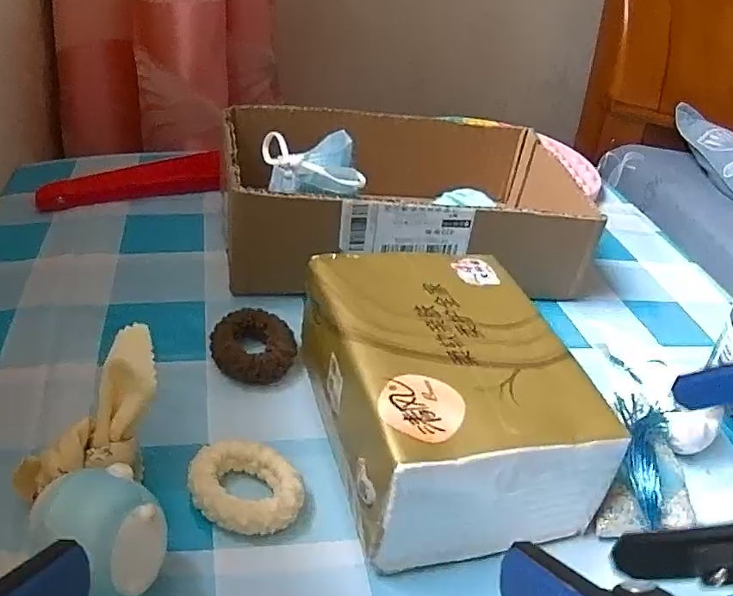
(1) Give an estimate of the distance between the cream scrunchie at column 247, row 487 and the open cardboard box at column 411, row 231. I need it in m. Round it.
Solution: As the crow flies, the cream scrunchie at column 247, row 487 to the open cardboard box at column 411, row 231 is 0.17 metres.
(2) How far away from the viewer does the surface at column 307, row 421 sit? I need it in m. Round it.
Solution: Seen from the camera, the surface at column 307, row 421 lies at a depth of 0.29 metres.
(3) Is the open cardboard box at column 411, row 231 nearer to the camera than the pale blue ball at column 101, row 519, or the other way round?
Solution: Of the two, the pale blue ball at column 101, row 519 and the open cardboard box at column 411, row 231, the one nearest the camera is the pale blue ball.
(4) how about the gold tissue pack at column 454, row 403, is it farther than 0.5 metres from the camera
Solution: no
(5) So how much further back is the brown scrunchie at column 253, row 344 than the cream scrunchie at column 247, row 487, then? I need it in m. Round it.
Solution: Along the optical axis, the brown scrunchie at column 253, row 344 lies beyond the cream scrunchie at column 247, row 487 by 0.08 metres.
(6) Is the gap between the camera and the surface at column 42, row 378 smaller than 0.7 metres?
Solution: yes
